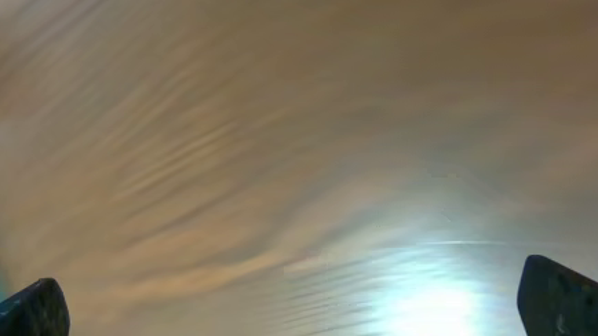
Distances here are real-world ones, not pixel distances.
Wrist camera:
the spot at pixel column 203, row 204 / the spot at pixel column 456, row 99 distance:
15.5 centimeters.
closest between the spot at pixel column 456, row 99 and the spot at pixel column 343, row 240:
The spot at pixel column 456, row 99.
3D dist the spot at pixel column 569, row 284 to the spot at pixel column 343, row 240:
15.4 centimeters.
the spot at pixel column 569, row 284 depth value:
8.4 centimeters.
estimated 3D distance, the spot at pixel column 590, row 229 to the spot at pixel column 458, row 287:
6.1 centimeters.
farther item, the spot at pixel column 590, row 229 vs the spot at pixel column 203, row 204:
The spot at pixel column 203, row 204.
